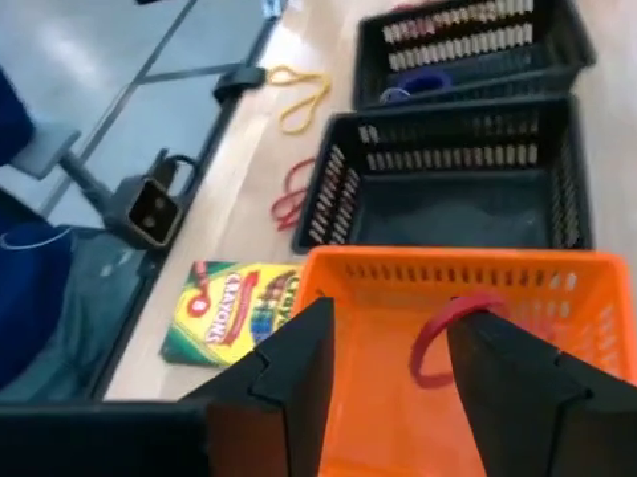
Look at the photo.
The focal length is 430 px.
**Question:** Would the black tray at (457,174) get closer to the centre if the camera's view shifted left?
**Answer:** no

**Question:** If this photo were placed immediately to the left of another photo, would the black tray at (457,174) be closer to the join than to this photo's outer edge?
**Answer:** yes

